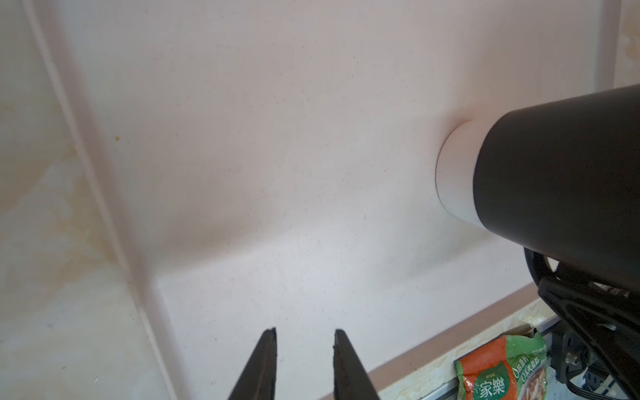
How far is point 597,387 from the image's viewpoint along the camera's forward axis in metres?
0.313

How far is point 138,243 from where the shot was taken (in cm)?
12.0

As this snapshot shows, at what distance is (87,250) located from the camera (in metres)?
0.115

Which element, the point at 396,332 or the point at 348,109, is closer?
the point at 348,109

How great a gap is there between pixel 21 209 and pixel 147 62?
8.1 cm

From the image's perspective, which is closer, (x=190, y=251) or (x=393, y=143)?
(x=190, y=251)

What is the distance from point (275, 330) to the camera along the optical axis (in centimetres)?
15.8

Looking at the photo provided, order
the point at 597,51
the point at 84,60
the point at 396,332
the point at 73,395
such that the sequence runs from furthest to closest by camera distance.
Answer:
the point at 597,51
the point at 396,332
the point at 73,395
the point at 84,60

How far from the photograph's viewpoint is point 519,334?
272 mm

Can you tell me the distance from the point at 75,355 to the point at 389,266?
0.183 meters

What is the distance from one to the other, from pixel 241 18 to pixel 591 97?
16.7 cm

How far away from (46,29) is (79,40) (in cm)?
1.2

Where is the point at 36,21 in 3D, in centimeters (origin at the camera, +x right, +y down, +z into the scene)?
(-11.3, -6.7, 9.4)

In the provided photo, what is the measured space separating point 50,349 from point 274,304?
0.109 metres

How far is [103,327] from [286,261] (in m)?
0.097

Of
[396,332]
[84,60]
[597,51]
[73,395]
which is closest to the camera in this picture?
[84,60]

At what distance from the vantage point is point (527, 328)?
275 mm

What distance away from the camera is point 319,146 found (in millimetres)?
147

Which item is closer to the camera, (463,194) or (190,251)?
(190,251)

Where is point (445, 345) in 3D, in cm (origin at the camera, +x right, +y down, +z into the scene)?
(10.1, 10.9, 21.5)

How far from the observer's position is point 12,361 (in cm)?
11.1

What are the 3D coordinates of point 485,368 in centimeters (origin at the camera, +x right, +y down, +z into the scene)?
(14.9, 14.3, 24.5)

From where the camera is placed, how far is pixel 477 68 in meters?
0.182
